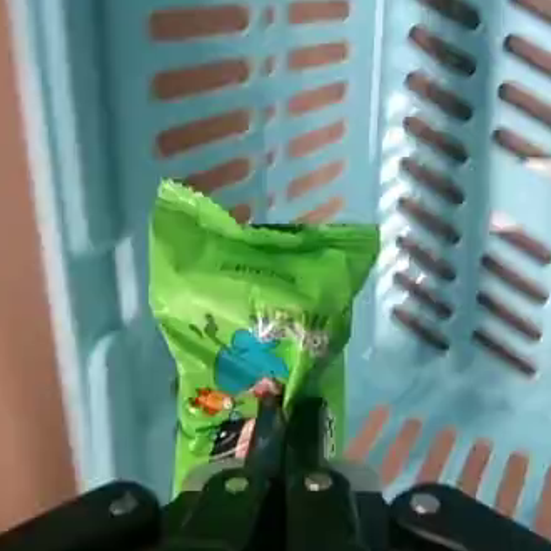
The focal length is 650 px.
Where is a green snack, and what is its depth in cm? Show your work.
Location: (249, 298)
Opposite edges: (164, 334), (343, 370)
Size in the image = √((343 − 164)² + (370 − 334)²) = 183 px
Physical size ≈ 4.3 cm
Distance from the camera = focal length × physical size ÷ size in the image = 650 × 4.3 ÷ 183 = 15.3 cm
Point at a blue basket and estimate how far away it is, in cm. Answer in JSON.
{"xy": [535, 34], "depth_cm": 28.7}
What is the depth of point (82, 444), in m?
0.228
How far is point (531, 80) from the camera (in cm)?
29.4
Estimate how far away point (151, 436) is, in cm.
24.3
